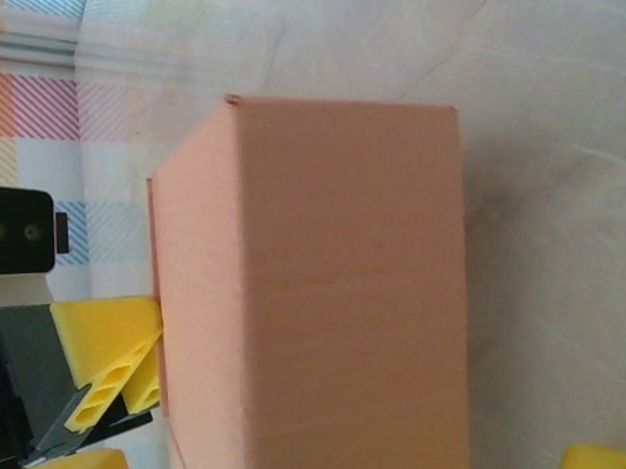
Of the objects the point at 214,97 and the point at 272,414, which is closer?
the point at 272,414

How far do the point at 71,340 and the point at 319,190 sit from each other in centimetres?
16.4

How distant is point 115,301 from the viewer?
21.4cm

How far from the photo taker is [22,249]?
26.8cm

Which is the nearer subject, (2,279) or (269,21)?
(269,21)

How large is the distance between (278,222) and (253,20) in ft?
0.57

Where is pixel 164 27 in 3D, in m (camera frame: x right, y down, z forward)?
(-0.091, -0.127, 0.346)

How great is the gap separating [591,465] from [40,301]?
26.2 centimetres

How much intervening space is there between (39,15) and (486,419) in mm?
757

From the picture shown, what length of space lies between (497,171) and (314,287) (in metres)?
0.06

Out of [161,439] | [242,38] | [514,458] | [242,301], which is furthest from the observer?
[161,439]

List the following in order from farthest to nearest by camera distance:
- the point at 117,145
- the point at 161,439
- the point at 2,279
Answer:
the point at 117,145
the point at 161,439
the point at 2,279

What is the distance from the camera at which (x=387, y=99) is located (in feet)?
0.49

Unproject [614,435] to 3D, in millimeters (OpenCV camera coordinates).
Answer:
(55, 36, 94)

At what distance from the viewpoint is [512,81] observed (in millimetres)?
114

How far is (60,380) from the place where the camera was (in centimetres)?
20.7

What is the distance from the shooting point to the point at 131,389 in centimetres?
24.3

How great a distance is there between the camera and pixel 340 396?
0.08m

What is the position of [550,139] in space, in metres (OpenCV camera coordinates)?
(0.046, -0.018, 0.106)

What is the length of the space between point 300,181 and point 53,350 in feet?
0.56

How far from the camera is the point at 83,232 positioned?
76.3 centimetres

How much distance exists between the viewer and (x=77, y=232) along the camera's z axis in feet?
2.48
